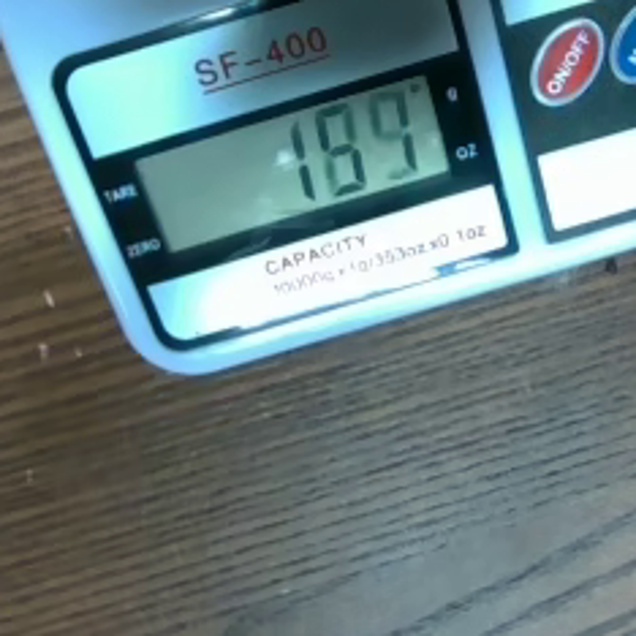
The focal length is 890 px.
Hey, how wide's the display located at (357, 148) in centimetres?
1.7 cm
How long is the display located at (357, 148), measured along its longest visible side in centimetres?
5.3 cm
